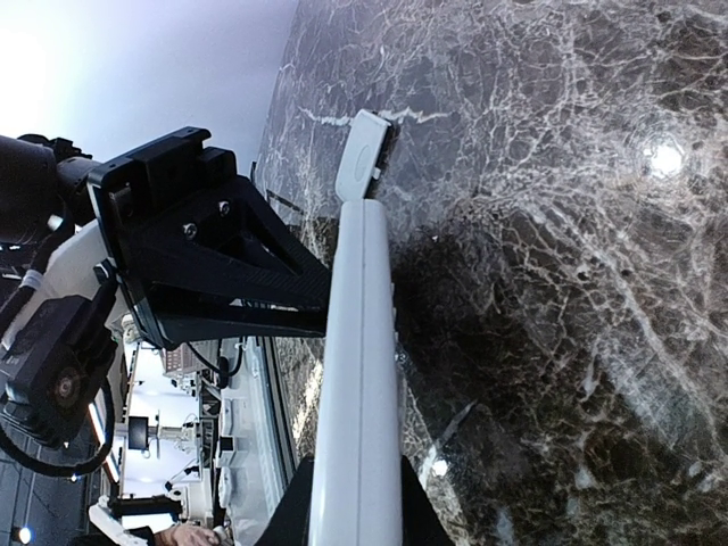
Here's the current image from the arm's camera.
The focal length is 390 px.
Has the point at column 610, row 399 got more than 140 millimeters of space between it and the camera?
No

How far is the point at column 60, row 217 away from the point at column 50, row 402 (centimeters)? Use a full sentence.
In the real scene, the point at column 60, row 217 and the point at column 50, row 402 are separated by 11 centimeters, point to point.

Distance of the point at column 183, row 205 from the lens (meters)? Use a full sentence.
The point at column 183, row 205 lies at roughly 0.15 meters from the camera.

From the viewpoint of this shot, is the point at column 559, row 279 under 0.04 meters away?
No

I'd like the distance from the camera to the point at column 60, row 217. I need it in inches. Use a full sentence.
Relative to the camera, the point at column 60, row 217 sits at a depth of 7 inches.

